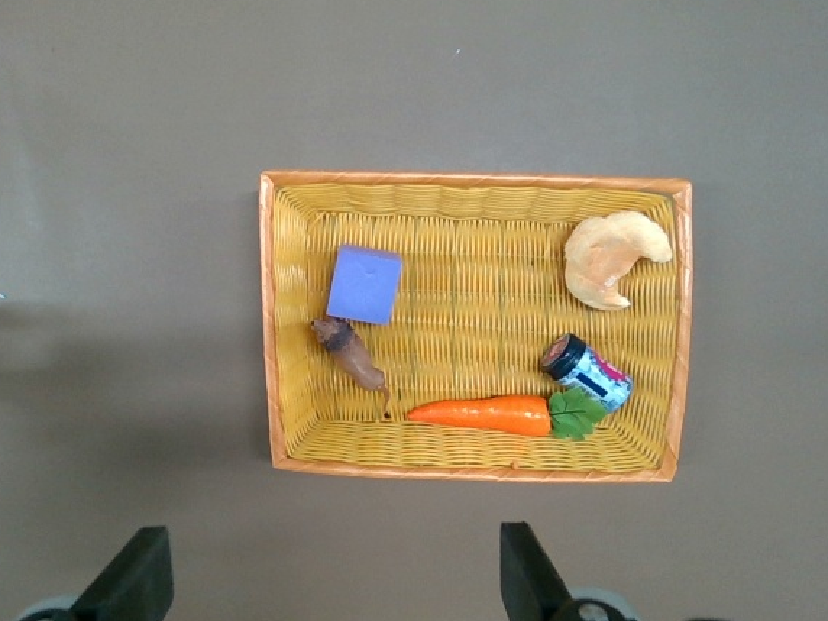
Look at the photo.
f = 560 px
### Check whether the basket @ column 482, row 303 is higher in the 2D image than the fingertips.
Yes.

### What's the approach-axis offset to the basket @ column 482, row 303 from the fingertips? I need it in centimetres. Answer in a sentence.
To be level with the basket @ column 482, row 303, the gripper must still advance 41.6 centimetres.

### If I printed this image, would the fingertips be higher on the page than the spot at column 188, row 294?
No.

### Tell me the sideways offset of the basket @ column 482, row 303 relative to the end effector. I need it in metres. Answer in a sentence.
The side offset from the fingertips to the basket @ column 482, row 303 works out to 0.125 metres right.

